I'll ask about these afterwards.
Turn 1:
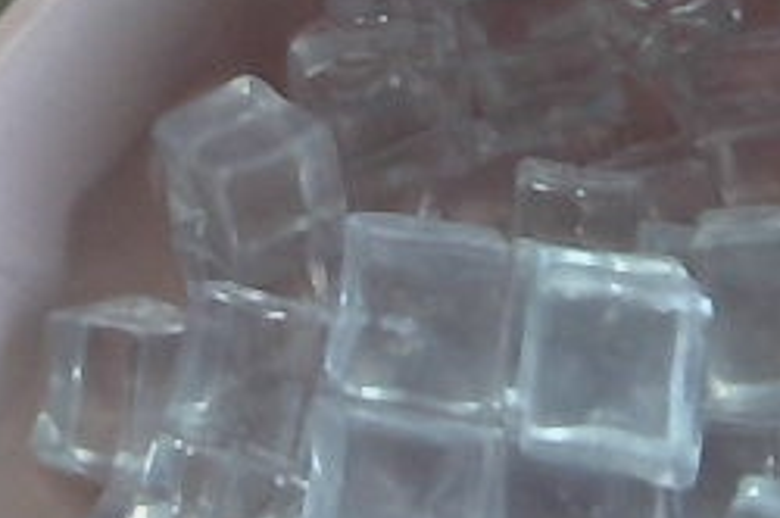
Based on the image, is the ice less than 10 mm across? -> no
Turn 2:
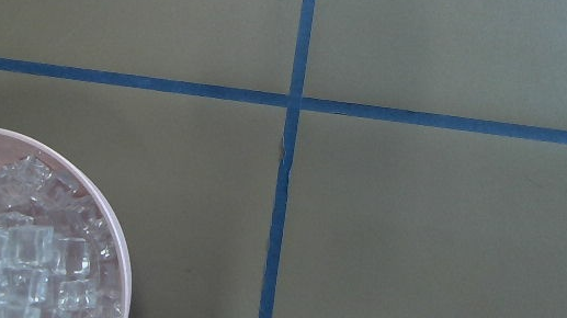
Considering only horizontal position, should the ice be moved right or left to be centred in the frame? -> right
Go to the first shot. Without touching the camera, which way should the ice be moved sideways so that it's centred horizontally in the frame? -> left
